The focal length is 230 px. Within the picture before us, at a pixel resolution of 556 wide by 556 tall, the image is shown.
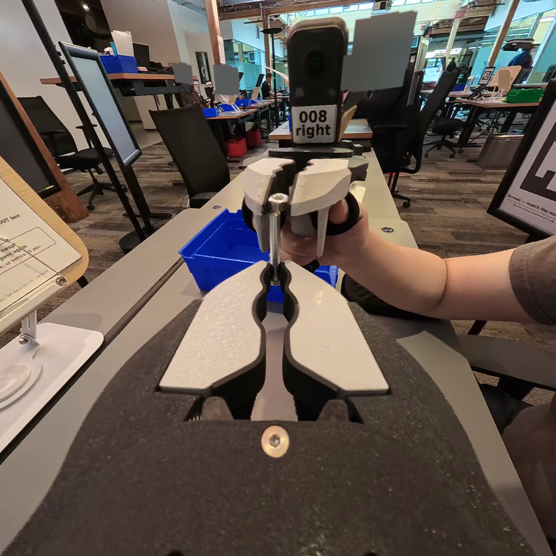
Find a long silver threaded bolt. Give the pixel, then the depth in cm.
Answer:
(274, 234), 12.1 cm

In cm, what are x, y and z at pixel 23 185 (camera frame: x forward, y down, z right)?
(31.8, -12.6, -34.7)

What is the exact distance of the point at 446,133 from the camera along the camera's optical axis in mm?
3822

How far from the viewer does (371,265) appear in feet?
0.930

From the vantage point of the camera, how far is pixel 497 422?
0.405m

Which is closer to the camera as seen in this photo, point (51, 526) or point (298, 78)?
point (51, 526)

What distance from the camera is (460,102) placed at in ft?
11.766

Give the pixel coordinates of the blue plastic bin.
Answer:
[228,253]

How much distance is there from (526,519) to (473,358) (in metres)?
0.301

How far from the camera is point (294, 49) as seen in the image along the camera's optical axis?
0.173 metres

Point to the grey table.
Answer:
(144, 270)

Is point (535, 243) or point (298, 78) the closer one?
point (298, 78)

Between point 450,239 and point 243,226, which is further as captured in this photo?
point 450,239

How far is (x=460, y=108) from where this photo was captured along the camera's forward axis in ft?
12.816

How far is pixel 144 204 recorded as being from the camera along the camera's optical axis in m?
2.457

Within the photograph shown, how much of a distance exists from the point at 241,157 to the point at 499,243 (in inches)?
168.80

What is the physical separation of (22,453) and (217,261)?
0.344 metres

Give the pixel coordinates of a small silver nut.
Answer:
(274, 282)

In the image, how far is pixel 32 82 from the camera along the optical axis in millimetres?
3488

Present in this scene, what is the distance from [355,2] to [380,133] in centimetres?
557.2

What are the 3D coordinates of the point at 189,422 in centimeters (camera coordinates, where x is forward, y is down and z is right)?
(5.2, 3.2, -2.0)
